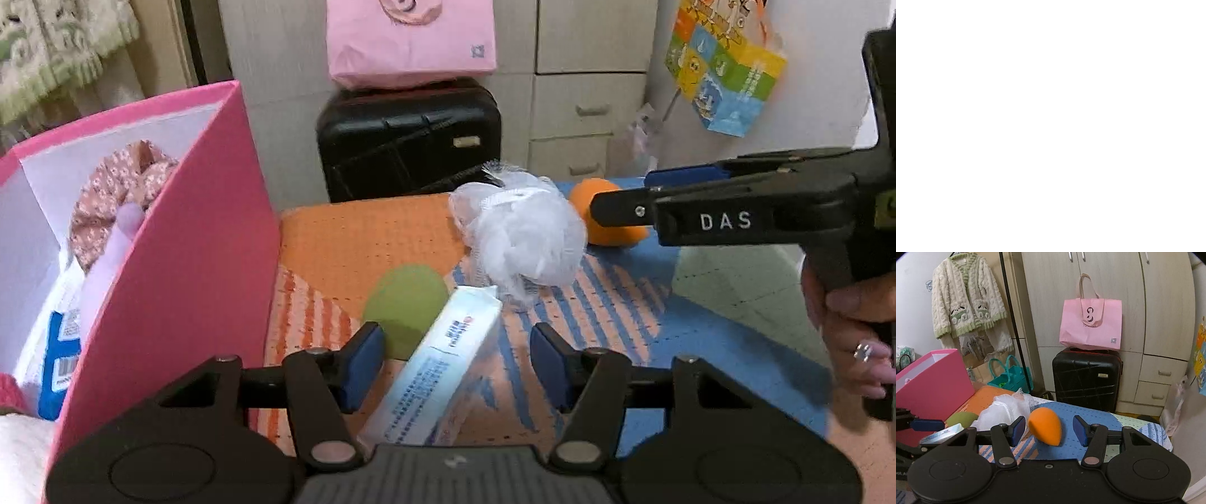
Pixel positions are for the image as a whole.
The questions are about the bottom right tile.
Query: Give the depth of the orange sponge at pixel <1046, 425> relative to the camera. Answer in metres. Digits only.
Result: 0.167
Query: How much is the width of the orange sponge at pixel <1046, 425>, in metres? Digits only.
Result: 0.045
